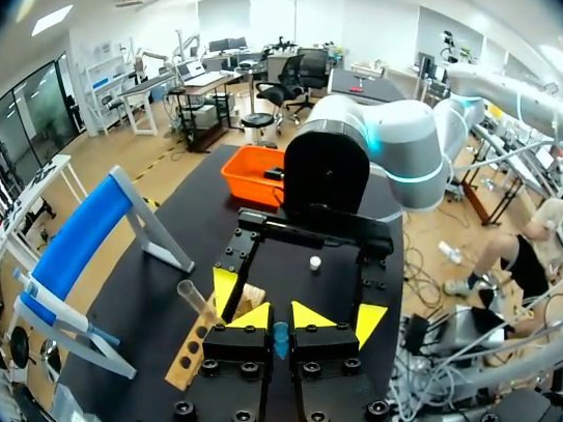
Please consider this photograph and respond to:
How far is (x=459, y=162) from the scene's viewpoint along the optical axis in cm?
236.3

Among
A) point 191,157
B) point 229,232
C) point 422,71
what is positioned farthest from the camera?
point 422,71

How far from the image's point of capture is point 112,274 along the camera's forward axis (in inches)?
17.06

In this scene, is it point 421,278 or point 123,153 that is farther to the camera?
point 123,153

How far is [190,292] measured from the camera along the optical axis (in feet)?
0.74

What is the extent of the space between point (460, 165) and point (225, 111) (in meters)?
3.32

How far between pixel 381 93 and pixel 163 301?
6.577 feet

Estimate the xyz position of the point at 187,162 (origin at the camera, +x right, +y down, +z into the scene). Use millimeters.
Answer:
(-975, -515, 2106)

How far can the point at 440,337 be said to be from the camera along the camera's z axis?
2.438 feet

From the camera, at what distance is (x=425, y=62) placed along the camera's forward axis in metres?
3.08

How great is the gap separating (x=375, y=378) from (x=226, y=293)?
1.218 ft

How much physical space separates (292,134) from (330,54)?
192.8 centimetres

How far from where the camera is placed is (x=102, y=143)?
2.73m

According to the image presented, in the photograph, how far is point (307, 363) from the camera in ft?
0.26

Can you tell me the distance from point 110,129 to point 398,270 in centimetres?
484.7

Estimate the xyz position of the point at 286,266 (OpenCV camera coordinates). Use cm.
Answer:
(1.2, 12.3, 47.5)

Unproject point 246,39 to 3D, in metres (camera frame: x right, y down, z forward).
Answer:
(-0.836, -4.175, 4.110)

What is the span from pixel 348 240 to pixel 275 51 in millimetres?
4440

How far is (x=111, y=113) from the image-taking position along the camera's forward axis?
295.8cm

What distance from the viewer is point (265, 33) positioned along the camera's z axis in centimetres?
388.3

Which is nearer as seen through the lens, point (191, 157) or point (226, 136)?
point (191, 157)

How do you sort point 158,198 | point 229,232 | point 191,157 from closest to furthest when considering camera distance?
point 229,232, point 158,198, point 191,157
